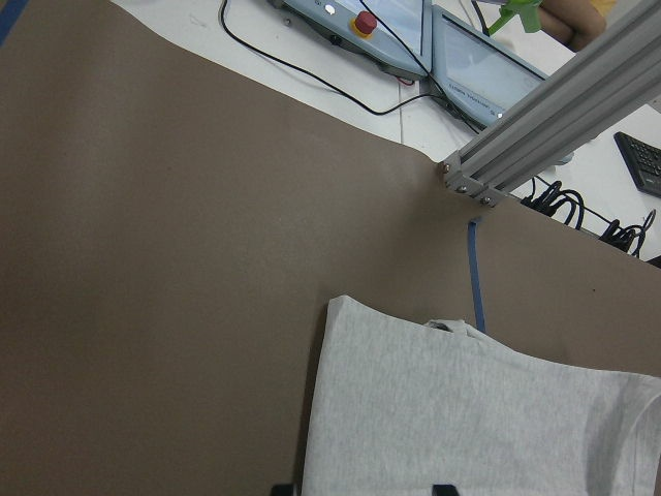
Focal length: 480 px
Q1. So how far away from us is the surface at x=515, y=177 in this picture?
A1. 17.8 in

Q2. So how far away from us is the surface at x=172, y=97 in this picture?
A2. 13.8 in

Q3. So how far away from us is the surface at x=133, y=118 in this picture?
A3. 12.9 in

Q4. So how far away from us is the surface at x=478, y=423 in this picture?
A4. 14.4 in

Q5. So how far away from us is the surface at x=217, y=42 in this picture?
A5. 21.7 in

Q6. So how far away from us is the surface at x=601, y=79 in this picture?
A6. 13.8 in

Q7. What's the z-distance of the surface at x=126, y=400 from the camera?
A7. 9.9 in

Q8. distance from the surface at x=217, y=42 to the surface at x=126, y=400?
A8. 17.2 in

